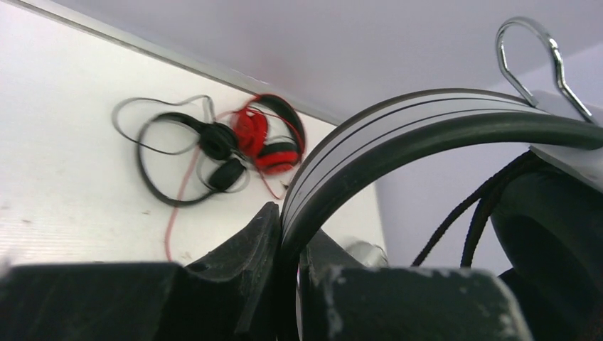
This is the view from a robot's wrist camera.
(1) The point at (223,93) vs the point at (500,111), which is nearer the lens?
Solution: the point at (500,111)
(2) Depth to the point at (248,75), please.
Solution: 685 mm
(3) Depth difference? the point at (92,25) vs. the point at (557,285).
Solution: 380 mm
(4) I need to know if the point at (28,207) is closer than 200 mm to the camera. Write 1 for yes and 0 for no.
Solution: 0
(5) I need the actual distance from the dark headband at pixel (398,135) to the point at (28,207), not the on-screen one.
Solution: 478 mm
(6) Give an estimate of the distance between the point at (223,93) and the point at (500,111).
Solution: 619 mm
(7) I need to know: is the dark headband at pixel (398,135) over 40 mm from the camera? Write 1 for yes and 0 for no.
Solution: 1
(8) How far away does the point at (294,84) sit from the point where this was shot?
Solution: 727 mm
